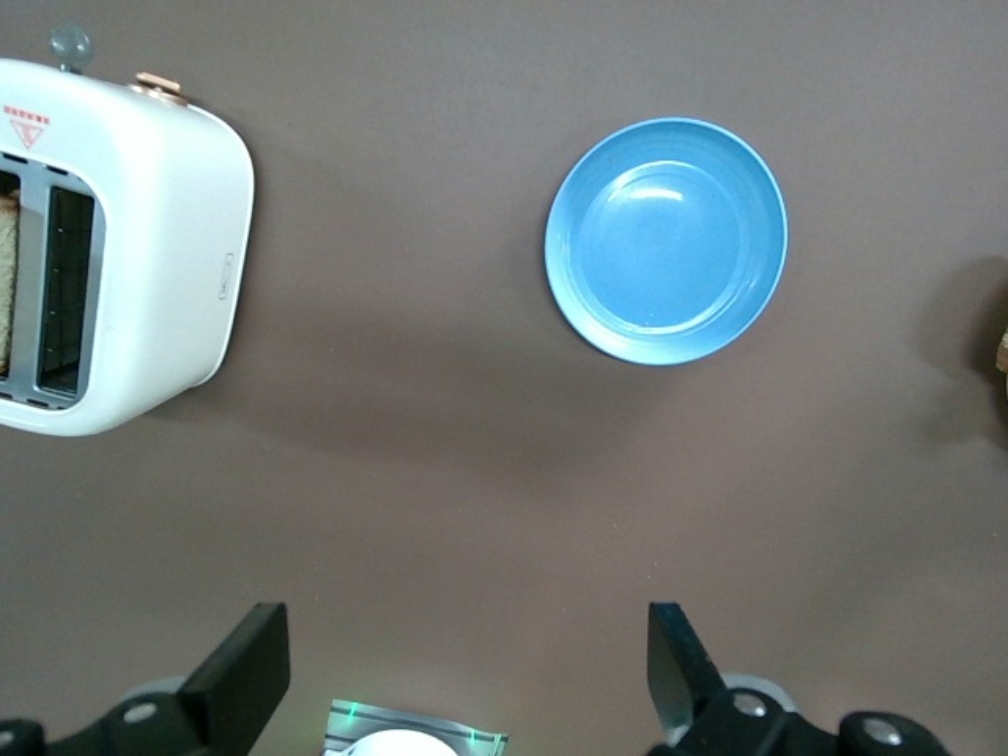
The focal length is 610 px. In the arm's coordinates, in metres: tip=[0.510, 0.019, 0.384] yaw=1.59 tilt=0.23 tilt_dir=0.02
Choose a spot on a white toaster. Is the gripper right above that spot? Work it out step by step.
White toaster: at (128, 181)
Where the gripper would land: (497, 317)
Offset right in the image ~ -0.209 m
Offset up in the image ~ 0.118 m
Image right, in the arm's axes = (cos(yaw), sin(yaw)) = (cos(1.59), sin(1.59)) = (-0.019, 1.000)
Image up, in the arm's axes = (-sin(yaw), cos(yaw)) = (-1.000, -0.019)
Move = offset right * image right + offset up * image up = -0.209 * (-0.019, 1.000) + 0.118 * (-1.000, -0.019) = (-0.114, -0.211) m
New position = tip + move = (0.510, 0.019) + (-0.114, -0.211) = (0.396, -0.192) m
Length of the move = sqrt((-0.114)**2 + (-0.211)**2) = 0.240 m
Lined up (within 0.02 m)? 0.240 >= 0.02, so no
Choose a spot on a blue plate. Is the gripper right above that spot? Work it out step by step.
Blue plate: at (667, 229)
Where the gripper would land: (497, 317)
Offset right in the image ~ 0.145 m
Offset up in the image ~ 0.074 m
Image right, in the arm's axes = (cos(yaw), sin(yaw)) = (cos(1.59), sin(1.59)) = (-0.019, 1.000)
Image up, in the arm's axes = (-sin(yaw), cos(yaw)) = (-1.000, -0.019)
Move = offset right * image right + offset up * image up = 0.145 * (-0.019, 1.000) + 0.074 * (-1.000, -0.019) = (-0.077, 0.144) m
New position = tip + move = (0.510, 0.019) + (-0.077, 0.144) = (0.433, 0.163) m
Length of the move = sqrt((-0.077)**2 + 0.144**2) = 0.163 m
Lined up (within 0.02 m)? 0.163 >= 0.02, so no
